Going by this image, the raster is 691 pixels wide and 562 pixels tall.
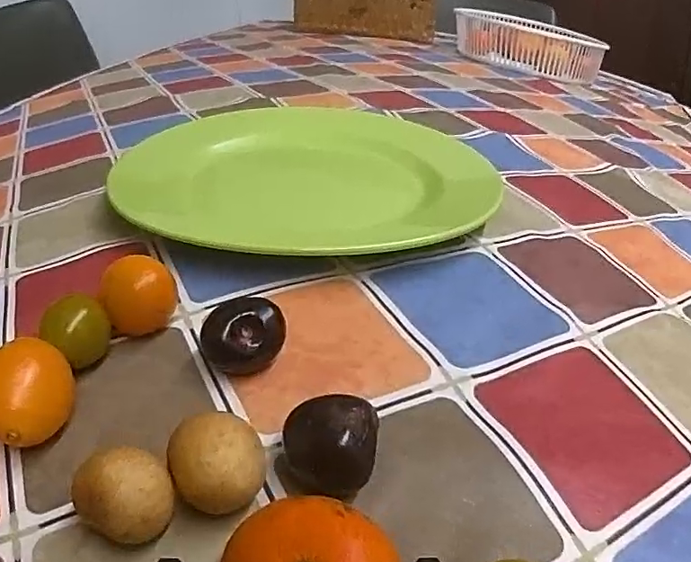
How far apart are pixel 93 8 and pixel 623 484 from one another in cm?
154.1

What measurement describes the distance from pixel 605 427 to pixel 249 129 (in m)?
0.297

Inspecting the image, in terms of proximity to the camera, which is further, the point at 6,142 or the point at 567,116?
the point at 567,116

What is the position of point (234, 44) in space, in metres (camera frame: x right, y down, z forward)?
(-0.166, -0.391, 0.831)

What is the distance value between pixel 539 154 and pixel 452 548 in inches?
14.53

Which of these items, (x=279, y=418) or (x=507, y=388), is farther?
(x=507, y=388)

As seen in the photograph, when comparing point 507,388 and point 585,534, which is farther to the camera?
point 507,388

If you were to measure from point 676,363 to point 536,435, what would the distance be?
3.81 inches

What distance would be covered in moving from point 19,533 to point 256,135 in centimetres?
30.3

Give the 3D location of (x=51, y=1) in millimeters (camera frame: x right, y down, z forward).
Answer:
(-630, -691, 1034)

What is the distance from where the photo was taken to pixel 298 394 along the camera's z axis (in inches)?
7.15

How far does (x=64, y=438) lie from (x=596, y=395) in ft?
0.628

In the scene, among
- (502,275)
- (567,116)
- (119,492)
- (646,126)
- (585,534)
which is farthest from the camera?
(646,126)

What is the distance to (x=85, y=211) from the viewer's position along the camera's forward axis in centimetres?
29.9

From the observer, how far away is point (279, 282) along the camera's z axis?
0.237 metres

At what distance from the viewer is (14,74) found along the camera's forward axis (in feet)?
3.145

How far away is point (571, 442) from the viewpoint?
173mm

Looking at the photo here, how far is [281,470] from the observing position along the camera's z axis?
15.5 cm

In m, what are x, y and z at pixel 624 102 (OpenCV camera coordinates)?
(0.427, -0.301, 0.757)

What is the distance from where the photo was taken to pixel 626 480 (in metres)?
0.160

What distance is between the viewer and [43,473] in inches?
5.74

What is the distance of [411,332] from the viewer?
215 mm

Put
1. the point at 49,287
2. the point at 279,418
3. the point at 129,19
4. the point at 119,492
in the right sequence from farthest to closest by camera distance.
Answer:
the point at 129,19, the point at 49,287, the point at 279,418, the point at 119,492
